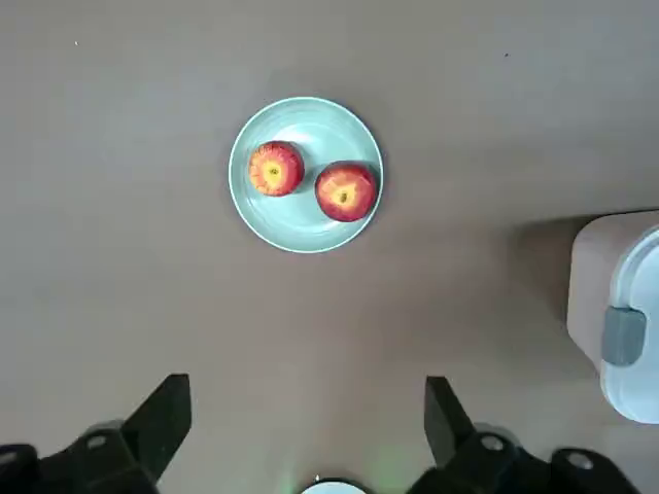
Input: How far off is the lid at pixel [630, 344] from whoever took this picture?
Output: 40.6 centimeters
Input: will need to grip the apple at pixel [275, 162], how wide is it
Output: 6.4 centimeters
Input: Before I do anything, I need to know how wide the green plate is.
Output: 20.0 centimeters
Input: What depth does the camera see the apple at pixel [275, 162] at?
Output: 47.1 centimeters
